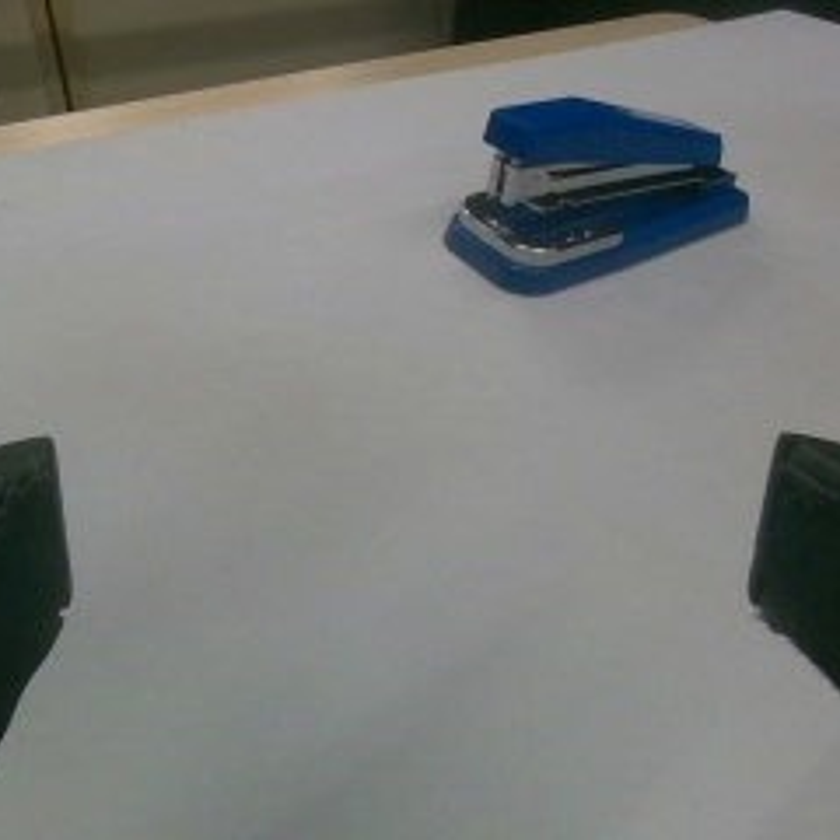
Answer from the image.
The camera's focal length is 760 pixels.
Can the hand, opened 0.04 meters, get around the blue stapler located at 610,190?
no

